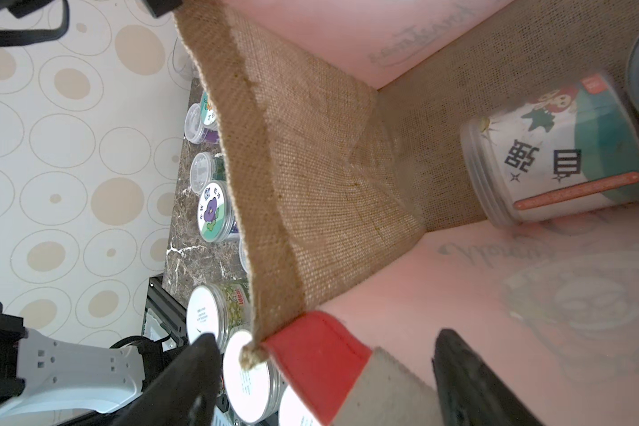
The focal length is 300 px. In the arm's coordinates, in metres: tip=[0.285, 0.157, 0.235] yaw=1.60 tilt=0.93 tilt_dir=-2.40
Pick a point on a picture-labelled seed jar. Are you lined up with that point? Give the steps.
Picture-labelled seed jar: at (558, 151)
Spot straight below the gripper: (498, 278)
Gap right in the picture ≈ 0.056 m
Gap up in the picture ≈ 0.080 m
Picture right, in the arm's axes = (cos(yaw), sin(yaw)) = (cos(1.60), sin(1.60)) = (-0.029, 1.000)
Picture up, in the arm's axes = (-sin(yaw), cos(yaw)) = (-1.000, -0.029)
Move = gap right × picture right + gap up × picture up = 0.056 × (-0.029, 1.000) + 0.080 × (-1.000, -0.029) = (-0.082, 0.054) m
Goal = tip + move = (0.285, 0.157) + (-0.082, 0.054) = (0.203, 0.211) m
Distance to move = √((-0.082)² + 0.054²) = 0.098 m
Lined up (within 0.02 m)? 0.098 ≥ 0.02, so no
